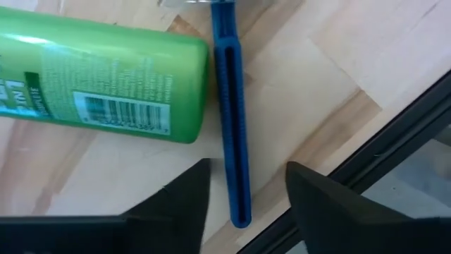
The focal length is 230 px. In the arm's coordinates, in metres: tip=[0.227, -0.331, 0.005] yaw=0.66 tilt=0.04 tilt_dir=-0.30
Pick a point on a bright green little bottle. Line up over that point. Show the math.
Bright green little bottle: pixel (99, 77)
Going straight down, the gripper lands at: (248, 169)
Offset right in the picture ~ -0.049 m
Offset up in the picture ~ 0.047 m
Picture right, in the arm's axes = (cos(yaw), sin(yaw)) = (cos(0.66), sin(0.66)) = (0.790, 0.613)
Picture up, in the arm's axes = (-sin(yaw), cos(yaw)) = (-0.613, 0.790)
Move = offset right * picture right + offset up * picture up = -0.049 * (0.790, 0.613) + 0.047 * (-0.613, 0.790) = (-0.068, 0.007) m
Goal = tip + move = (0.227, -0.331) + (-0.068, 0.007) = (0.159, -0.324) m
Distance to move = sqrt((-0.068)**2 + 0.007**2) = 0.068 m
Lined up already (within 0.02 m)? 0.068 >= 0.02, so no
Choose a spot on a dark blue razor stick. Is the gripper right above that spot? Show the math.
Dark blue razor stick: pixel (232, 127)
Going straight down, the gripper lands at: (248, 169)
Offset right in the picture ~ -0.008 m
Offset up in the picture ~ 0.026 m
Picture right, in the arm's axes = (cos(yaw), sin(yaw)) = (cos(0.66), sin(0.66)) = (0.790, 0.613)
Picture up, in the arm's axes = (-sin(yaw), cos(yaw)) = (-0.613, 0.790)
Move = offset right * picture right + offset up * picture up = -0.008 * (0.790, 0.613) + 0.026 * (-0.613, 0.790) = (-0.022, 0.016) m
Goal = tip + move = (0.227, -0.331) + (-0.022, 0.016) = (0.205, -0.315) m
Distance to move = sqrt((-0.022)**2 + 0.016**2) = 0.027 m
Lined up (within 0.02 m)? 0.027 >= 0.02, so no
